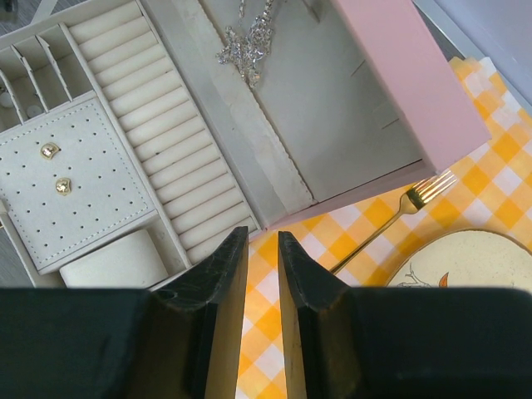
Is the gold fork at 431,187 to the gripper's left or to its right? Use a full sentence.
With respect to the fingers, the gold fork at 431,187 is located on the right.
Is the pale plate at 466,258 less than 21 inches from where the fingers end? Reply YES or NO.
YES
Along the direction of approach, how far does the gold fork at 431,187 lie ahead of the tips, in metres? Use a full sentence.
Along the tool axis, the gold fork at 431,187 sits beyond the tool tip by 0.147 metres.
